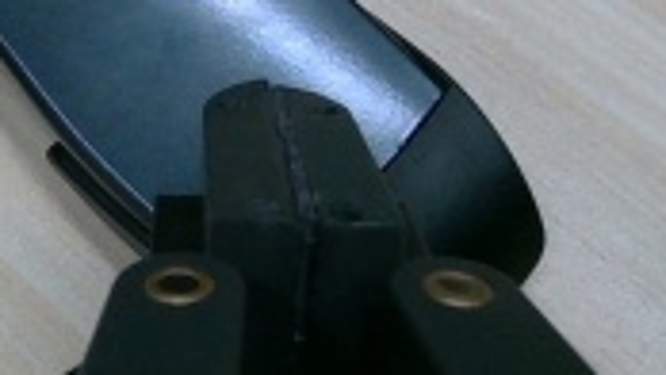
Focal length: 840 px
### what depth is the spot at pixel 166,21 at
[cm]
11.9

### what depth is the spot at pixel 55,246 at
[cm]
12.4

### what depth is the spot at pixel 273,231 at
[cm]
7.5

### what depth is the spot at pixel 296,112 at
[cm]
9.4

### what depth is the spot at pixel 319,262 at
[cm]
7.6

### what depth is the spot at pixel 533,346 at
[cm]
6.8

